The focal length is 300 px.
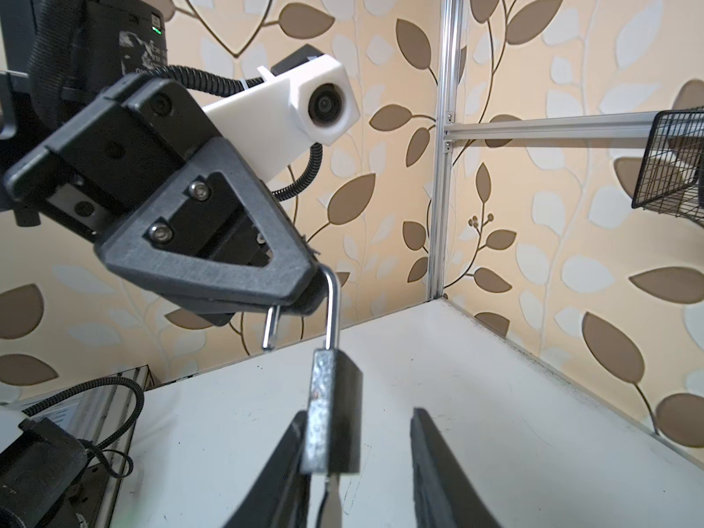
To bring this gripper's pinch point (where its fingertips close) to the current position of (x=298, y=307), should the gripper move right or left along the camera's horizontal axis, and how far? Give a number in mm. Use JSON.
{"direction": "left", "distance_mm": 20}

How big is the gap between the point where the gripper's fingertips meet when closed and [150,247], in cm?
9.7

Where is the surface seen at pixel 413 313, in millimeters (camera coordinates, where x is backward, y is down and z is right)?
(-771, 120, 164)

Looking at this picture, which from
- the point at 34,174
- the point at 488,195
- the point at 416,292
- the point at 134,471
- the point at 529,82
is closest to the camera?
the point at 34,174

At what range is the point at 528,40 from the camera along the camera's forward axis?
527mm

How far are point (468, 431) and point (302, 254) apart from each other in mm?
477

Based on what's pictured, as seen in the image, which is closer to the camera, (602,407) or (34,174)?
(34,174)

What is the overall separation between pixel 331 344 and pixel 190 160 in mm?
97

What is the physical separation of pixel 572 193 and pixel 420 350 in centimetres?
40.0

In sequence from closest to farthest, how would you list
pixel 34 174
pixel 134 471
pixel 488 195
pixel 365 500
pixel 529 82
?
pixel 34 174 < pixel 365 500 < pixel 134 471 < pixel 529 82 < pixel 488 195

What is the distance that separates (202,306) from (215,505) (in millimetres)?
385

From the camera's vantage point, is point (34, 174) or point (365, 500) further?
point (365, 500)

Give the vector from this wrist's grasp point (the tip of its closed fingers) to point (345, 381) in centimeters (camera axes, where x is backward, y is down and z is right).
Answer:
(1.0, -1.7, -0.4)

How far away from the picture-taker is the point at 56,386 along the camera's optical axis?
57.5 centimetres

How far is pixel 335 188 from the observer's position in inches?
26.86

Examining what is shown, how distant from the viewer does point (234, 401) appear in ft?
1.762

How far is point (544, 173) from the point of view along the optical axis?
545 mm

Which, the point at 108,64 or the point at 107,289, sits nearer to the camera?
the point at 108,64

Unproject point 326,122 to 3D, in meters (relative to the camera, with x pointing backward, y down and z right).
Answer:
(-0.165, -0.075, -0.014)

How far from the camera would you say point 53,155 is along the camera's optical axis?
108mm

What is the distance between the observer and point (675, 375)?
0.420 m

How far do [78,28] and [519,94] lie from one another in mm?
653

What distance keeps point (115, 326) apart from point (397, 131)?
0.707 metres

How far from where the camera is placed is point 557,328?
0.572 metres

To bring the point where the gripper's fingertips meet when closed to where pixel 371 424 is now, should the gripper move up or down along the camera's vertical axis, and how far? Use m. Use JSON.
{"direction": "down", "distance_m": 0.192}

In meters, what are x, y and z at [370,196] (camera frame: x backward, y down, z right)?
(-0.727, -0.158, 0.049)

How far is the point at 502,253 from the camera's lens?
66.2 centimetres
